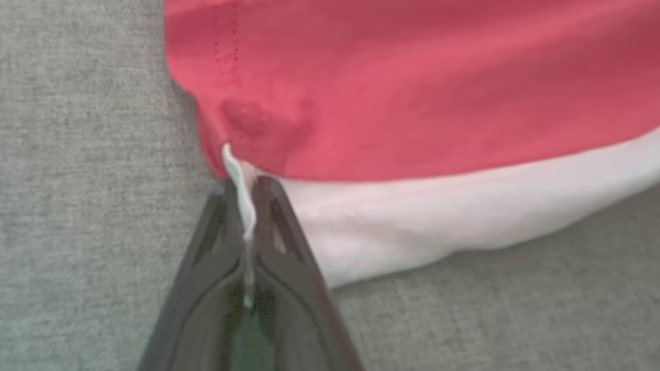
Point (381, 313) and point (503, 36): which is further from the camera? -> Point (503, 36)
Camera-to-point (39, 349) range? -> 3.0 inches
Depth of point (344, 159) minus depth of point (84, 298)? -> 1.2 inches
